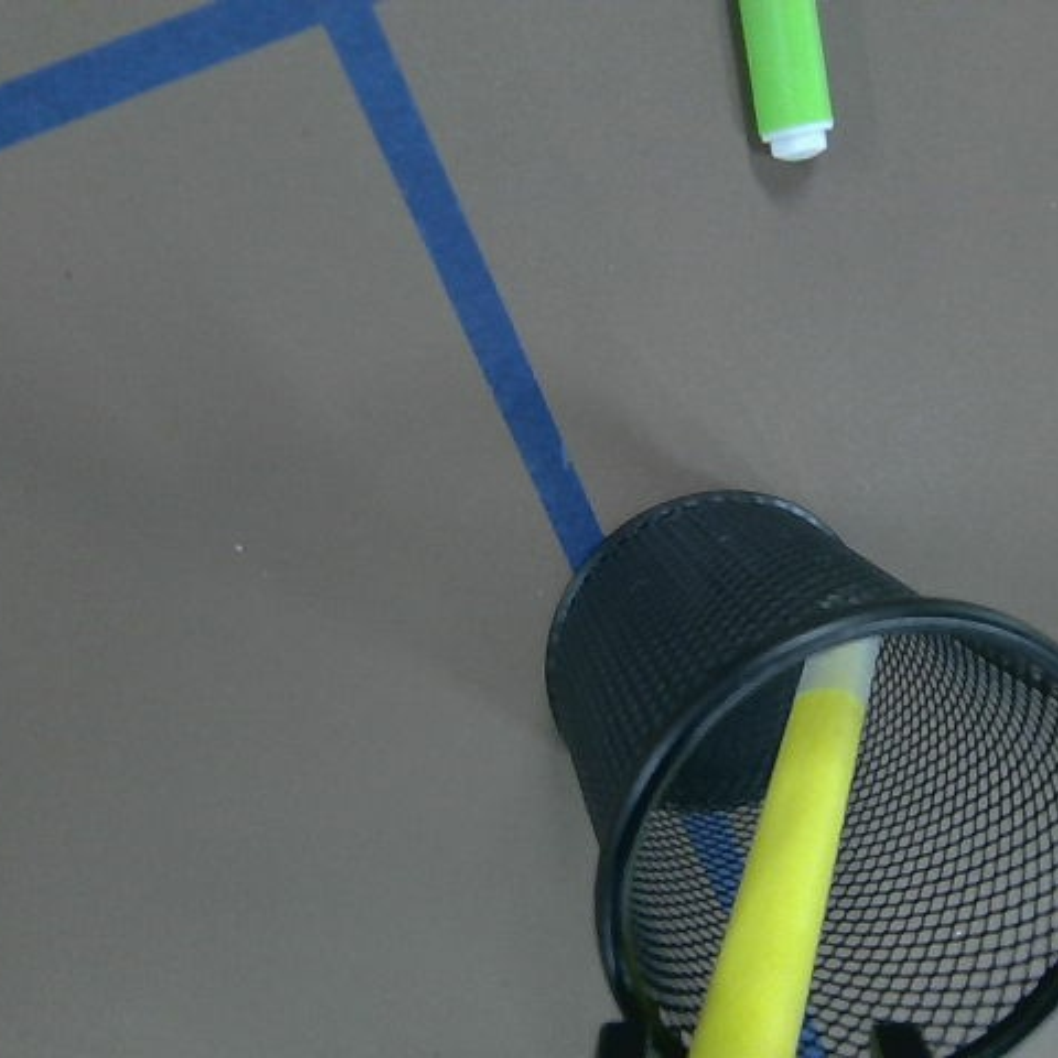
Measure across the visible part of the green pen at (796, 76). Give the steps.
True size ~ 1.5 cm
Edges: (752, 83), (824, 72)
Size in pixels = sqrt((824 - 752)**2 + (83 - 72)**2) = 73 px
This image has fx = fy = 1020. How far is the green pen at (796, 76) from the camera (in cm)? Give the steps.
Distance from the camera = focal length * true size / size in pixels = 1020 * 1.5 / 73 = 21.0 cm
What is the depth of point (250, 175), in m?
0.20
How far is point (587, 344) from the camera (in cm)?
22.3
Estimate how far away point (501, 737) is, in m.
0.24
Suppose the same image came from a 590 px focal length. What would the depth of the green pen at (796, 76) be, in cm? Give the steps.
Distance from the camera = focal length * true size / size in pixels = 590 * 1.5 / 73 = 12.1 cm
